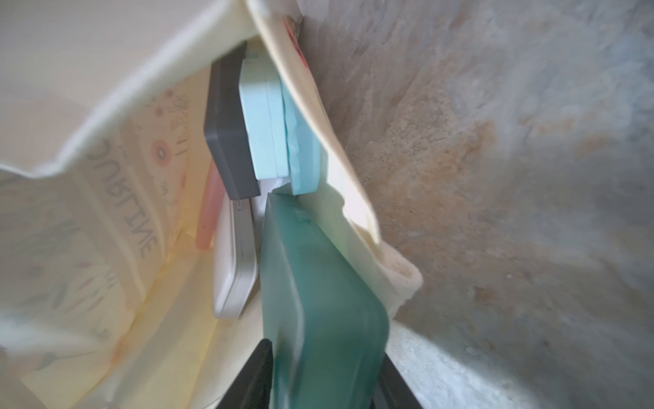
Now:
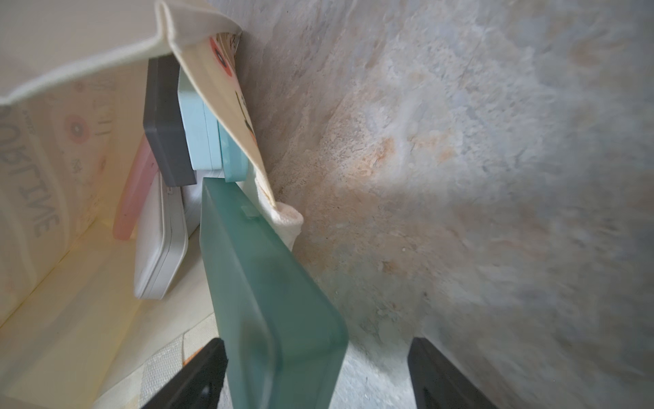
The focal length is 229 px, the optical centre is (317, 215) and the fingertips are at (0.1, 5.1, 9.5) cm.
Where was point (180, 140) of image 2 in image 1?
[242, 145]
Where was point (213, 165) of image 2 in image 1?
[279, 173]
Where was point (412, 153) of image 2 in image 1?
[526, 142]
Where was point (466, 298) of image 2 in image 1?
[626, 366]
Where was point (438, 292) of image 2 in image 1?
[571, 346]
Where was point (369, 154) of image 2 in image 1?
[454, 145]
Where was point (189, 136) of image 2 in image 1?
[252, 140]
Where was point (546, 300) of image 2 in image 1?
out of view
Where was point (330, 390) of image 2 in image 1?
out of view
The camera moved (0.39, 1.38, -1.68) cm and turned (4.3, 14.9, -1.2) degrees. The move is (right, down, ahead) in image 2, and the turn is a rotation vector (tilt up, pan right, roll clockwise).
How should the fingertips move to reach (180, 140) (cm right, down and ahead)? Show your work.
Same point in image 1: (242, 145)
Lens distortion: small
With the camera's turn undone = (242, 145) rotated by (-4.3, -14.9, 1.2) degrees = (172, 153)
Shift in y = 153 - 140 = 13 px
Pixels from centre = 153 - 215 = -62 px
Depth = (focal length * move down - pixels from centre * move ahead) / shift = (229 * 1.38 - (-62) * (-1.68)) / 13 = (316.02 - 104.16) / 13 = 211.86 / 13 = 16.3 cm
Right of the camera ~ -9.8 cm
Down from the camera ~ -5.0 cm
From the fingertips = (right, down, depth) - fingertips = (-9.8, -5.0, 16.3) - (0.1, 5.1, 9.5) = (-9.9, -10.1, 6.8) cm
If I closed now, would that point be between the fingertips? no
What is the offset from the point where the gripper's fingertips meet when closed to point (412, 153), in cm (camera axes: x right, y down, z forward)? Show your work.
Same point in image 1: (526, 142)
Lens distortion: small
With the camera's turn undone = (526, 142) rotated by (-4.3, -14.9, 1.2) degrees = (435, 174)
Shift in x = 435 - 412 = 23 px
Pixels from centre = 435 - 317 = 118 px
Depth = (focal length * move right - pixels from centre * move ahead) / shift = (229 * 0.39 - 118 * (-1.68)) / 23 = (89.31 - (-198.24)) / 23 = 287.55 / 23 = 12.5 cm
Right of the camera ~ 5.2 cm
Down from the camera ~ -3.1 cm
From the fingertips = (right, down, depth) - fingertips = (5.2, -3.1, 12.5) - (0.1, 5.1, 9.5) = (5.1, -8.2, 3.0) cm
If I closed now, would that point be between the fingertips? no
